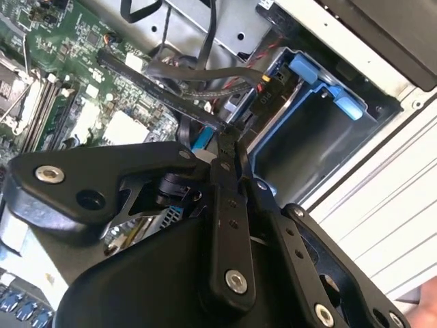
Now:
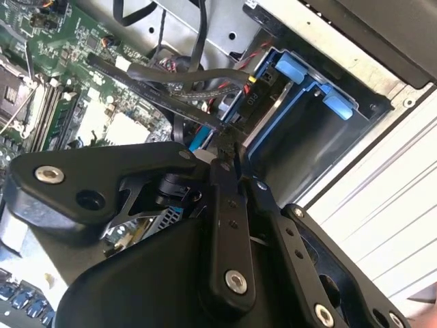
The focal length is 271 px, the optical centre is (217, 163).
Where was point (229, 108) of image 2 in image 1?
[237, 108]
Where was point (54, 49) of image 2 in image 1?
[52, 44]
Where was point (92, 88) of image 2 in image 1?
[91, 85]
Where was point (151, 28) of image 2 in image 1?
[153, 27]
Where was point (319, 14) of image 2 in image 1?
[336, 17]
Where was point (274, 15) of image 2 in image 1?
[293, 15]
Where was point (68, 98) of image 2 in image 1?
[66, 94]
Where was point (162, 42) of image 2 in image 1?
[165, 41]
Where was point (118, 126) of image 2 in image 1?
[117, 124]
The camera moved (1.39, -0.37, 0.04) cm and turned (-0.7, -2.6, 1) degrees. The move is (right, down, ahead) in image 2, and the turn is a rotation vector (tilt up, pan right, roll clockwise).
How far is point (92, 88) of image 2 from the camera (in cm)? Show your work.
Same point in image 1: (91, 85)
Lens distortion: small
Without the rotation = (91, 85) rotated by (0.7, 2.6, -1) degrees = (104, 85)
Shift in x = 104 - 92 = 12 px
Pixels from centre = 104 - 217 = -113 px
Depth = (focal length · move right - pixels from centre · move ahead) / shift = (271 · 1.39 - (-113) · 0.04) / 12 = (376.69 - (-4.52)) / 12 = 381.21 / 12 = 31.8 cm
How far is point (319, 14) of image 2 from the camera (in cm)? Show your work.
Same point in image 1: (336, 17)
Lens distortion: small
Without the rotation = (336, 17) rotated by (0.7, 2.6, -1) degrees = (349, 7)
Shift in x = 349 - 319 = 30 px
Pixels from centre = 349 - 217 = 132 px
Depth = (focal length · move right - pixels from centre · move ahead) / shift = (271 · 1.39 - 132 · 0.04) / 30 = (376.69 - 5.28) / 30 = 371.41 / 30 = 12.4 cm
